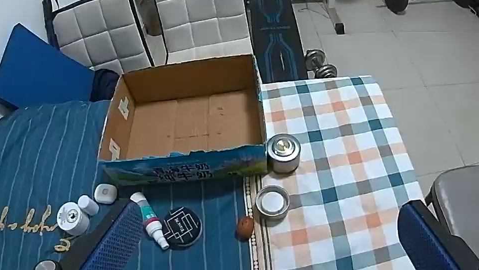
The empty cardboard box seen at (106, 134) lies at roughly 59 centimetres from the camera.
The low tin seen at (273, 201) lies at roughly 57 centimetres from the camera.
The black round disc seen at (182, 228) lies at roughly 54 centimetres from the camera.
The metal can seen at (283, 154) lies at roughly 61 centimetres from the camera.
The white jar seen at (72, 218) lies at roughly 53 centimetres from the camera.
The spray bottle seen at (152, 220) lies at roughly 55 centimetres from the camera.
